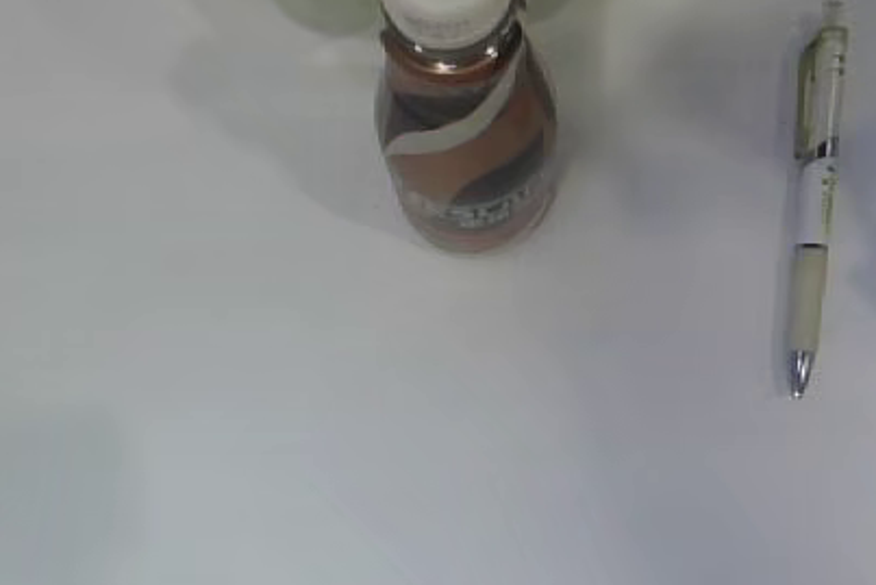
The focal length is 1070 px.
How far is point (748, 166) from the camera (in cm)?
40.0
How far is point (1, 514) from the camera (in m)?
0.400
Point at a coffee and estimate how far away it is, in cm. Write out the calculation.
Location: (461, 133)
Edges: (379, 83), (548, 83)
Apparent size = 548 - 379 = 169 px
True size ≈ 5.1 cm
Distance = focal length · true size / apparent size = 1070 · 5.1 / 169 = 32.3 cm
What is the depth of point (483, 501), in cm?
38.8
